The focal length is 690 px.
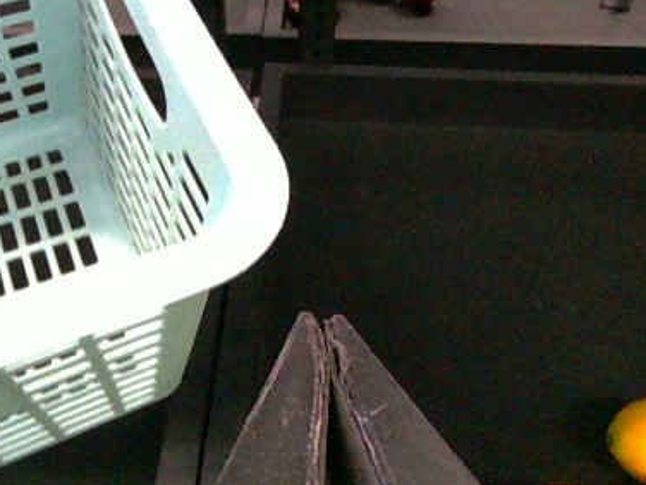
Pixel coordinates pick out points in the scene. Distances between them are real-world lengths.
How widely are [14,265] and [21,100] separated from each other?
107 mm

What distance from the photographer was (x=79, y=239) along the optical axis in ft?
1.346

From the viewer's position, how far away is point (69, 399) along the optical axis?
10.96 inches

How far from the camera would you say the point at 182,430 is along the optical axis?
0.480 meters

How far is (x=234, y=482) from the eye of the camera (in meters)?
0.068

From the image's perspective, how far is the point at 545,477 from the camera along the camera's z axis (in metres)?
0.522

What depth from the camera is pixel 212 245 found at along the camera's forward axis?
196 mm

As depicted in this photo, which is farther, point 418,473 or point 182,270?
point 182,270

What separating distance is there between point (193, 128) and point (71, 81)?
8.77 inches

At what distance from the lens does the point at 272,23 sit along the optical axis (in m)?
0.976

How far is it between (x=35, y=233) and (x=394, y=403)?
382mm

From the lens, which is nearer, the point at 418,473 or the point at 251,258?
the point at 418,473

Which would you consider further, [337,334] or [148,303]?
[148,303]

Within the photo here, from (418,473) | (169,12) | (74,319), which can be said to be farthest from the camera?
(169,12)

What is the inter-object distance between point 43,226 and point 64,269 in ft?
0.110

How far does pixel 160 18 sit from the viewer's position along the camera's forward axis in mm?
257

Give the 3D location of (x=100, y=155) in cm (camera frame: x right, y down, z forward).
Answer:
(-14.2, -5.5, 42.4)

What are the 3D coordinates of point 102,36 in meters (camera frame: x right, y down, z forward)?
(-0.116, -0.108, 0.344)

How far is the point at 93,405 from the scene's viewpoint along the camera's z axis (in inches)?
11.95

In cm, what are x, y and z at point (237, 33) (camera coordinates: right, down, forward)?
(-11.8, -29.0, 92.4)

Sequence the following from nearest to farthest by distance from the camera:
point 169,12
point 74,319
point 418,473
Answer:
point 418,473, point 74,319, point 169,12

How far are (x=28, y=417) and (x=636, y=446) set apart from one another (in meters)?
0.418
